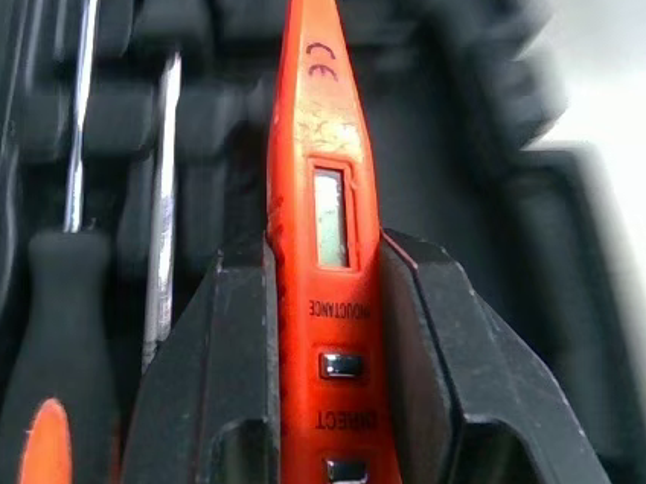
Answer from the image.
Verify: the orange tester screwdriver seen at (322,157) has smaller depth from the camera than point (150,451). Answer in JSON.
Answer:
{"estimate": false}
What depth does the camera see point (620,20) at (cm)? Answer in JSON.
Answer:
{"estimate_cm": 19.0}
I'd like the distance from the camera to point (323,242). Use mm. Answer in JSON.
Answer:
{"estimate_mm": 88}
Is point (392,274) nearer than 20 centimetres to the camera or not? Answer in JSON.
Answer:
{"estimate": true}
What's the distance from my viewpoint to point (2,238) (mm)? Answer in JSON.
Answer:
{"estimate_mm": 122}
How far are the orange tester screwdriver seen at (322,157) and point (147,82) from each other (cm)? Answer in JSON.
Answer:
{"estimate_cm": 7.6}
